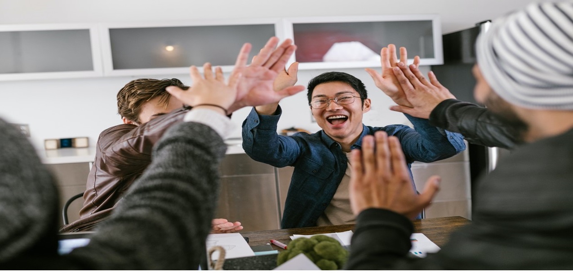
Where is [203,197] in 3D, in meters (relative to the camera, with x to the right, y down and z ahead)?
(-0.14, 0.10, 0.80)

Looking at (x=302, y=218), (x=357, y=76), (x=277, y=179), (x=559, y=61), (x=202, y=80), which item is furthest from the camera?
(x=357, y=76)

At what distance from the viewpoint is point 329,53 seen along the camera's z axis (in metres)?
4.03

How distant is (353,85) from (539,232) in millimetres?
1644

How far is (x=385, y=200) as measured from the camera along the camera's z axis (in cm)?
85

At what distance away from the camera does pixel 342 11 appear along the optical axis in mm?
4422

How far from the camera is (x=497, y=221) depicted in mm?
716

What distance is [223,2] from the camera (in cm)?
429

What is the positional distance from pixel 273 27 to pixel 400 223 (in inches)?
132

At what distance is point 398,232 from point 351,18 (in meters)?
3.44

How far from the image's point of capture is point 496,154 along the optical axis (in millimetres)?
3883

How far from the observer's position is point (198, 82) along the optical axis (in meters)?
1.03

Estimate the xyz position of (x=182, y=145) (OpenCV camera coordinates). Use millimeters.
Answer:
(-184, 16, 832)

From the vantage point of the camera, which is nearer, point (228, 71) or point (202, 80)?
point (202, 80)

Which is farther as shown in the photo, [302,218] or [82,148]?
[82,148]

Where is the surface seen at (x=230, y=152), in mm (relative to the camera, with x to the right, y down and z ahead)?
(-439, 128, 3678)

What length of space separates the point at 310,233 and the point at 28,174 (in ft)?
3.43

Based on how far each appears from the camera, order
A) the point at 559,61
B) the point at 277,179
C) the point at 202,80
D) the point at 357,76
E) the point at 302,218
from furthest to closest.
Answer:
the point at 357,76
the point at 277,179
the point at 302,218
the point at 202,80
the point at 559,61

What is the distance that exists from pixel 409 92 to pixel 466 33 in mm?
2671

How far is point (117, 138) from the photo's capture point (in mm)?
1586

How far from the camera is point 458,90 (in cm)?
422

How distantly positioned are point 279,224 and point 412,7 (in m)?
2.41
